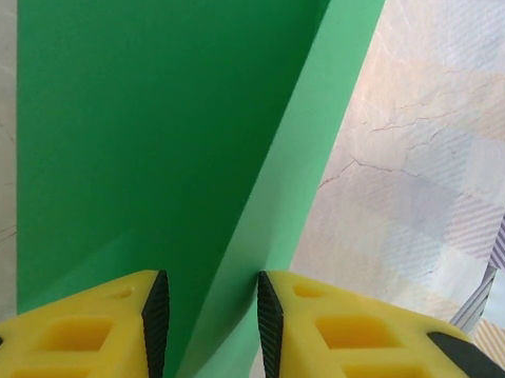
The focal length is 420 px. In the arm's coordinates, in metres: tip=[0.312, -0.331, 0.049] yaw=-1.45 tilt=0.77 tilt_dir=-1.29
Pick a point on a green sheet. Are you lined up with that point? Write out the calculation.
Green sheet: pixel (178, 131)
Spot straight below the gripper: (212, 291)
Gap right in the image ≈ 0.014 m, after correcting for the viewing angle (in raw pixels, the point is left of the landing spot)
Gap up in the image ≈ 0.027 m
Image right, in the arm's axes = (cos(yaw), sin(yaw)) = (cos(-1.45), sin(-1.45)) = (0.121, -0.993)
Image up, in the arm's axes = (-sin(yaw), cos(yaw)) = (0.993, 0.121)
Move = gap right × image right + gap up × image up = 0.014 × (0.121, -0.993) + 0.027 × (0.993, 0.121) = (0.029, -0.011) m
Target = tip + move = (0.312, -0.331) + (0.029, -0.011) = (0.341, -0.342) m
Distance to move = √(0.029² + (-0.011)²) = 0.031 m
Lined up (within 0.02 m)? 0.031 ≥ 0.02, so no
